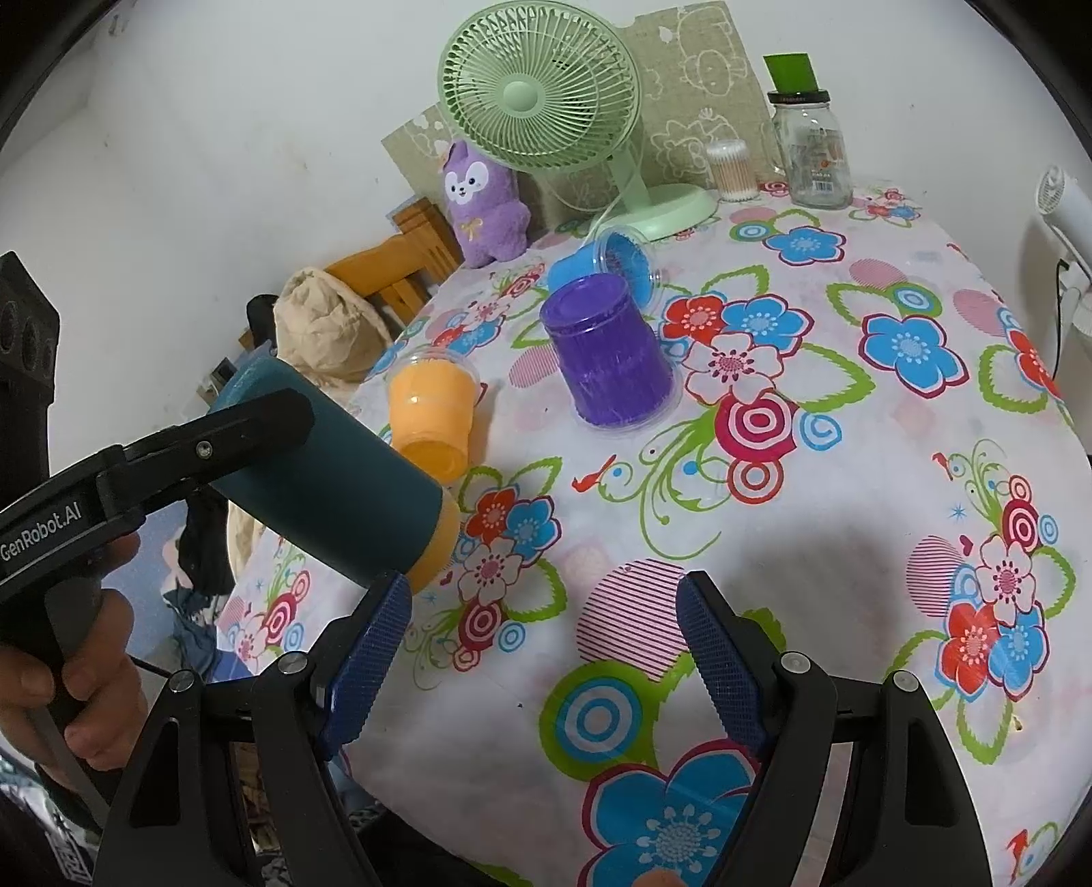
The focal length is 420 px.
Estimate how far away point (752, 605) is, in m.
0.16
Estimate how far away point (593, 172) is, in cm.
52.0
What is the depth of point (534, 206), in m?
0.59
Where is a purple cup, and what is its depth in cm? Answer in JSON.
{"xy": [615, 370], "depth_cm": 22.6}
